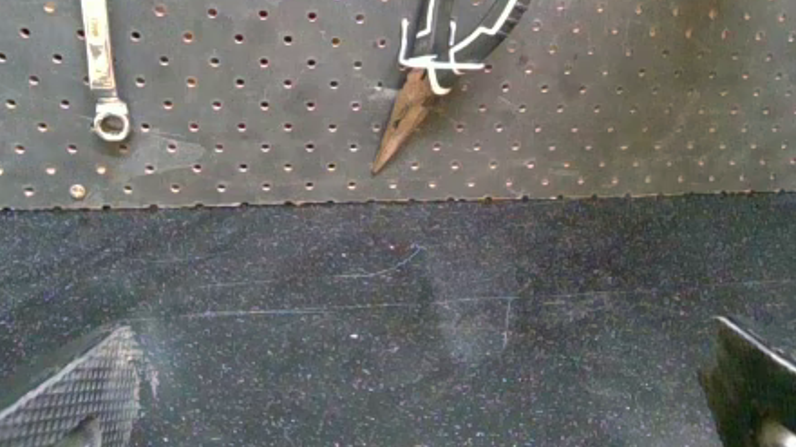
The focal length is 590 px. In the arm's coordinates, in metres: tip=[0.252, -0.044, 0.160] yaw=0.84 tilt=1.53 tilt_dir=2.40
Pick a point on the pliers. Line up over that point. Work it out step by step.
Pliers: at (442, 55)
Spot straight below the gripper: below the image
Gap right in the image ~ 0.009 m
Gap up in the image ~ 0.237 m
Image right, in the arm's axes = (cos(yaw), sin(yaw)) = (cos(0.84), sin(0.84)) = (0.667, 0.745)
Image up, in the arm's axes = (-sin(yaw), cos(yaw)) = (-0.745, 0.667)
Move = gap right * image right + gap up * image up = 0.009 * (0.667, 0.745) + 0.237 * (-0.745, 0.667) = (-0.171, 0.165) m
New position = tip + move = (0.252, -0.044) + (-0.171, 0.165) = (0.081, 0.121) m
Length of the move = sqrt((-0.171)**2 + 0.165**2) = 0.238 m
Lined up already (within 0.02 m)? 0.238 >= 0.02, so no
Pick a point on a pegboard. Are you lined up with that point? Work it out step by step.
Pegboard: at (748, 51)
Spot straight below the gripper: below the image
Gap right in the image ~ 0.207 m
Gap up in the image ~ 0.305 m
Image right, in the arm's axes = (cos(yaw), sin(yaw)) = (cos(0.84), sin(0.84)) = (0.667, 0.745)
Image up, in the arm's axes = (-sin(yaw), cos(yaw)) = (-0.745, 0.667)
Move = gap right * image right + gap up * image up = 0.207 * (0.667, 0.745) + 0.305 * (-0.745, 0.667) = (-0.089, 0.358) m
New position = tip + move = (0.252, -0.044) + (-0.089, 0.358) = (0.163, 0.314) m
Length of the move = sqrt((-0.089)**2 + 0.358**2) = 0.369 m
Lined up (within 0.02 m)? 0.369 >= 0.02, so no
